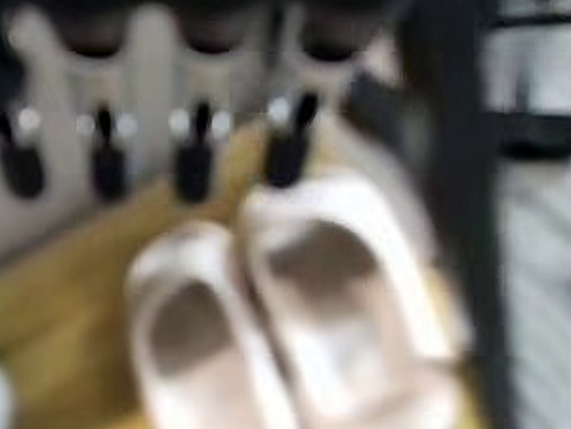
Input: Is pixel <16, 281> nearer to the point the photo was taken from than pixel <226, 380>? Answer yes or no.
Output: no
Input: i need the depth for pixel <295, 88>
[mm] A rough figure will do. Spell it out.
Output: one hundred thirty-four millimetres
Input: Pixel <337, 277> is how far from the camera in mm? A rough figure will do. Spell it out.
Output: four hundred thirty-two millimetres
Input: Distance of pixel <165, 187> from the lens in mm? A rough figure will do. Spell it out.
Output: five hundred thirty-two millimetres
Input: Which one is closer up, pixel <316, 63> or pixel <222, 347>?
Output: pixel <316, 63>
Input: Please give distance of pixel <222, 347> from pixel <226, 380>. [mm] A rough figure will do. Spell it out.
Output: twenty-six millimetres
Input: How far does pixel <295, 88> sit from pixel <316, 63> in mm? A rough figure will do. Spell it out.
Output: nine millimetres
